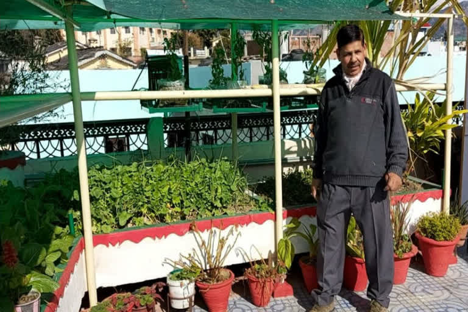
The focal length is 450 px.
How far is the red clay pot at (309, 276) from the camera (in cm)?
366.4
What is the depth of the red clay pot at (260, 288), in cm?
351.6
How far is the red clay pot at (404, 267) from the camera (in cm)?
374.0
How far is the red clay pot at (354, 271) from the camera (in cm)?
369.3
